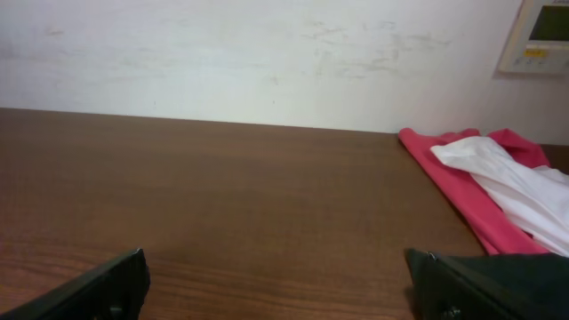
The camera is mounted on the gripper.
Prompt: Tell me whether point <503, 135> is closer to the camera than point <138, 273>.
[A] Yes
[B] No
Response: [B] No

Prompt: Depth reading at point <30, 82>?
[A] 25.9 cm
[B] 64.3 cm
[C] 40.8 cm
Response: [B] 64.3 cm

Prompt: Need depth of the white wall located at <267, 53> from the camera.
[A] 56.7 cm
[B] 87.8 cm
Response: [A] 56.7 cm

Prompt: Does point <130, 144> lie farther from the camera than point <204, 177>?
[A] Yes
[B] No
Response: [A] Yes

Prompt: At what distance from the camera does the small white panel located at <542, 35> appear?
[A] 80.0 cm
[B] 48.2 cm
Response: [B] 48.2 cm

Prompt: Find the distance between point <237, 56> and the camera.
[A] 103.1 cm
[B] 57.5 cm
Response: [B] 57.5 cm

Prompt: Could you estimate how far point <16, 22> is from the camera?
[A] 34.6 cm
[B] 58.2 cm
Response: [B] 58.2 cm

